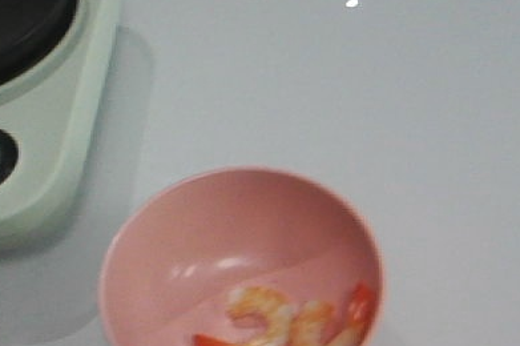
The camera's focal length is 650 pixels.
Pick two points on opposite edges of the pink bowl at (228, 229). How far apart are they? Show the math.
Actual size ≈ 13.1 cm
Edge pixels: (99, 290), (382, 290)
Size in the image = 382 - 99 = 283 px
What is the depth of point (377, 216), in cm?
38.7
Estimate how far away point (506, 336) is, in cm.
33.9
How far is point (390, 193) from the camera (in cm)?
39.5
